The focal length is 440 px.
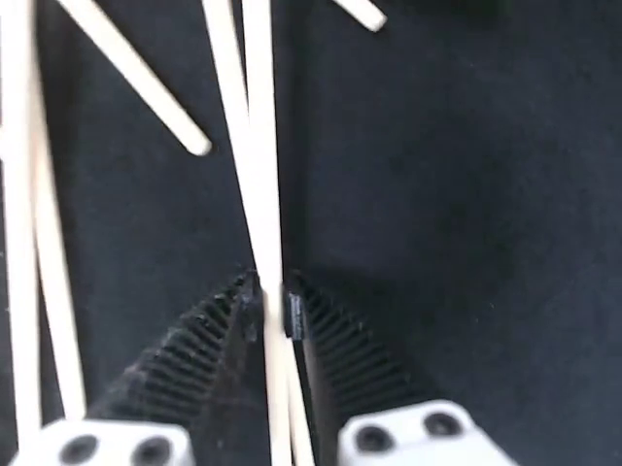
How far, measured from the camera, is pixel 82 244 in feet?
0.386

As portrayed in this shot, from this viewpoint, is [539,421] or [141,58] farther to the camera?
[539,421]

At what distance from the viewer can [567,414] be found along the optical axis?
6.46 inches

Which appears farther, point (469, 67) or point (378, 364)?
point (469, 67)

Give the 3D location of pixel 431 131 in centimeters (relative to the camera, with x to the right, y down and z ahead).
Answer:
(3.7, -2.8, 13.0)

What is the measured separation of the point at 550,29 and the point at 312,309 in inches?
4.23

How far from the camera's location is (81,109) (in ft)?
0.362

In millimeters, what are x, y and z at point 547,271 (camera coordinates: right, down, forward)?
(81, 15, 148)

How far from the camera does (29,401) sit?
0.124 metres

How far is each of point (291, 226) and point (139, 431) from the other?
68mm

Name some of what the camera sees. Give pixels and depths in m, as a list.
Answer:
- chopstick (263, 194): 0.124 m

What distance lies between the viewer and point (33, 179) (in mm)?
112

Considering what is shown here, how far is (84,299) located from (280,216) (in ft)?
0.191

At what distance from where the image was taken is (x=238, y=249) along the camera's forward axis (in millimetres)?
126

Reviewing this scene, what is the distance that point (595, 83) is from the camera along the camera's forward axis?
13.7cm

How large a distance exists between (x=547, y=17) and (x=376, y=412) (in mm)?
121

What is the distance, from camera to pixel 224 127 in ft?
0.386
